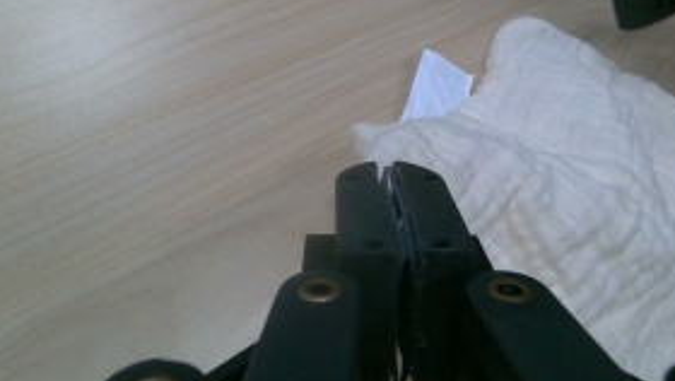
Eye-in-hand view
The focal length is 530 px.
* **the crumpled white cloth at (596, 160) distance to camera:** 229 millimeters
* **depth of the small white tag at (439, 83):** 255 millimeters
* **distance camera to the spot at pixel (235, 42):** 250 millimeters
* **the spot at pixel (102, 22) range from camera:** 240 millimeters
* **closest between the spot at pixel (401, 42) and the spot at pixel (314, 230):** the spot at pixel (314, 230)
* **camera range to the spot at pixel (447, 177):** 210 millimeters
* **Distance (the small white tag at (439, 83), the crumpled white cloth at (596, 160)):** 79 millimeters
